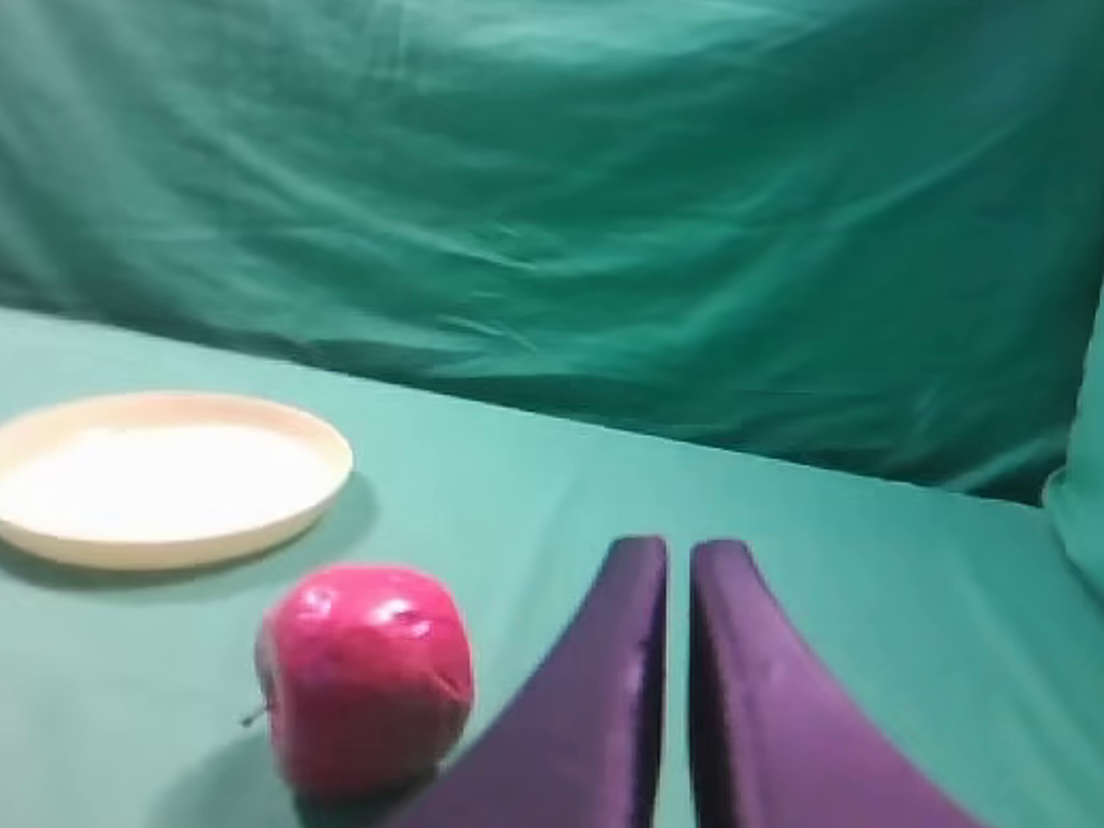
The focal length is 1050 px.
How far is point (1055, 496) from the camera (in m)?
0.707
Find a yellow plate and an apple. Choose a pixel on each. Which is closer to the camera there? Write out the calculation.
Yellow plate: at (148, 479), depth ≈ 57.6 cm
Apple: at (361, 654), depth ≈ 35.8 cm
Compare the depths: 35.8 < 57.6
Answer: apple
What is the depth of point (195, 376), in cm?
72.7
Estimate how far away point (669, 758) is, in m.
0.427
